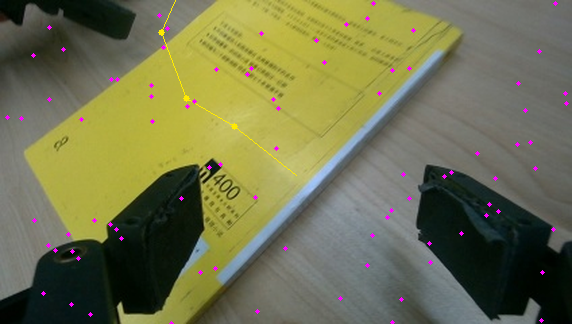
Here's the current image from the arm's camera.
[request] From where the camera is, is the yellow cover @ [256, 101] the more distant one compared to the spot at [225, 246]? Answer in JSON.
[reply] {"estimate": true}
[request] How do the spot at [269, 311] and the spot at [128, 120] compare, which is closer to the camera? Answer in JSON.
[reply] {"estimate": "spot at [269, 311]"}
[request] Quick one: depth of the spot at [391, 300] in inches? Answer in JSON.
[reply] {"estimate_in": 4.7}
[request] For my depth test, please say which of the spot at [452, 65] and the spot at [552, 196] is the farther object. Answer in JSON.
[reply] {"estimate": "spot at [452, 65]"}
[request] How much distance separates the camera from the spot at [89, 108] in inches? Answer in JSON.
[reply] {"estimate_in": 7.2}
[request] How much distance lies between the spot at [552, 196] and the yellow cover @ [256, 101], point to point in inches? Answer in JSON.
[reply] {"estimate_in": 5.7}
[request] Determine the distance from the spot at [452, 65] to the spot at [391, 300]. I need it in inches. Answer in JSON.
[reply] {"estimate_in": 5.3}
